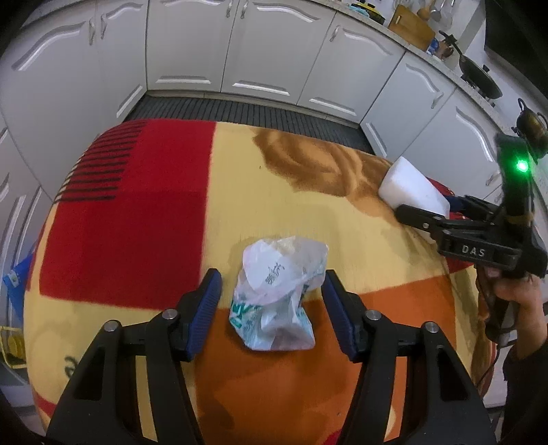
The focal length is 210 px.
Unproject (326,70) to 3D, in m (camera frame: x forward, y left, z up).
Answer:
(0.923, -0.310, 0.857)

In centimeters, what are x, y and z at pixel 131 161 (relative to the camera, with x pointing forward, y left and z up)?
(14.4, 11.8, 5.3)

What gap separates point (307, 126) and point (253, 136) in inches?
43.54

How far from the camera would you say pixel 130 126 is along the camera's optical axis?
0.532ft

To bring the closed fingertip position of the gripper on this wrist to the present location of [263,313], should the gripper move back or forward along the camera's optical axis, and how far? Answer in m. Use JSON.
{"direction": "back", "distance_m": 0.034}

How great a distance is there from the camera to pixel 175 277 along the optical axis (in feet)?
0.376

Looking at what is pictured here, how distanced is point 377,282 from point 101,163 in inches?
10.00

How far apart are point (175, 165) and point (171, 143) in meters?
0.029

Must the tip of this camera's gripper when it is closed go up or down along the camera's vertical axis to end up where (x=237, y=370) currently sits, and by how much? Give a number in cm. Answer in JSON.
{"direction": "down", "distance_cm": 4.8}

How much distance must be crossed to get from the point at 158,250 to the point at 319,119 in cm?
136.2

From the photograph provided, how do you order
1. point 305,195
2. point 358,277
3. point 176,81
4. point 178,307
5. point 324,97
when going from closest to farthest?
point 178,307
point 358,277
point 305,195
point 176,81
point 324,97

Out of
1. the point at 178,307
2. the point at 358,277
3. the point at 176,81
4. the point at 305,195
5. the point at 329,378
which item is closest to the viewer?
the point at 178,307

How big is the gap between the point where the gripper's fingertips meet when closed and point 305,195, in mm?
75

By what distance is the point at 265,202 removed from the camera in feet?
0.514

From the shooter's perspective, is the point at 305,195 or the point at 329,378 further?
the point at 305,195

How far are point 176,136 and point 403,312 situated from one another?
251 millimetres

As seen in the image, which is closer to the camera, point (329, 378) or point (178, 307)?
point (178, 307)

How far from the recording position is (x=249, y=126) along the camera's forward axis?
0.198m

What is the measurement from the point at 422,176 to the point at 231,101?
119.1cm

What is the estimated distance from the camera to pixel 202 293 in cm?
9.3

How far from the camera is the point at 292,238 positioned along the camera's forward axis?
123 mm

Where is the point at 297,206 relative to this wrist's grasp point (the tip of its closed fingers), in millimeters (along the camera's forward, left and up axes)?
(32, -20, 48)

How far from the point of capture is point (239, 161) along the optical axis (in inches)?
6.71

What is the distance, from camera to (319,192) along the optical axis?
0.176 meters

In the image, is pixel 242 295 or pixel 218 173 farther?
pixel 218 173

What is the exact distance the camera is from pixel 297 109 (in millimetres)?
1178

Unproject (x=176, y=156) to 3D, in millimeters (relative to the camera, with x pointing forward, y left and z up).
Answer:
(157, 78, 55)
